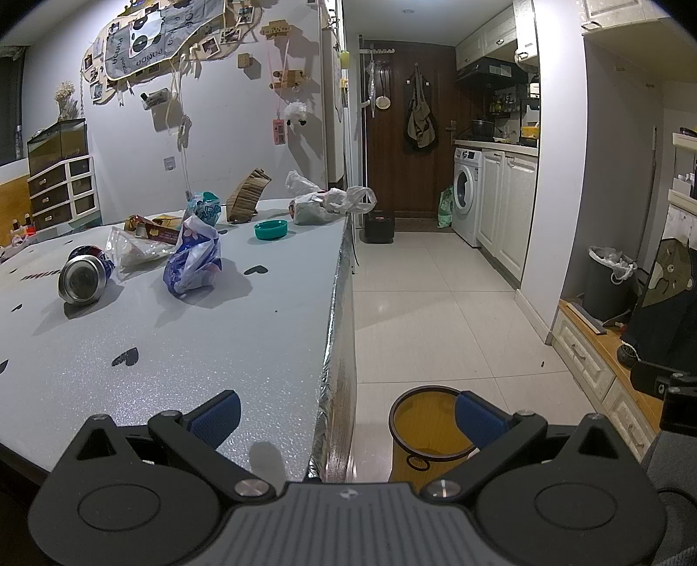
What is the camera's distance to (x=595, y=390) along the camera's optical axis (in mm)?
1028

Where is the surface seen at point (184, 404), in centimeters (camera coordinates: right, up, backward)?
(-10.0, -5.3, -17.7)

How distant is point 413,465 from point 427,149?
3.089 metres

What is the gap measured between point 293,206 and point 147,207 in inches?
45.03

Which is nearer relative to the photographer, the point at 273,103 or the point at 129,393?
the point at 129,393

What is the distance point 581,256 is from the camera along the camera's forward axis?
1179mm

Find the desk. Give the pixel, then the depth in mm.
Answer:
(209,340), 237 mm

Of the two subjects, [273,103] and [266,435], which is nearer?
[266,435]

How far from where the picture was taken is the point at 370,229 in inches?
105.60

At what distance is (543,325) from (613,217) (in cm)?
67.1

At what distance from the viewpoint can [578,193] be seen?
1.066 metres

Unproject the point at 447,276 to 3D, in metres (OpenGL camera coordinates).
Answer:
(0.677, 0.287, -2.133)

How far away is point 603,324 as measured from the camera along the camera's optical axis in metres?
1.088

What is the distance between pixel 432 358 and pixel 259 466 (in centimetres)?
132.3

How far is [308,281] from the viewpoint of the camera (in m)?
0.321

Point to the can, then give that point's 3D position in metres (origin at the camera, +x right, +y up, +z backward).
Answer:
[83,279], at (-0.314, 0.047, -0.290)

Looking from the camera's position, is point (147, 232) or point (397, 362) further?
point (397, 362)

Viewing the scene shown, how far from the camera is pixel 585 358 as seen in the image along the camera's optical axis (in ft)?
3.660

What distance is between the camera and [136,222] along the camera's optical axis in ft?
1.321
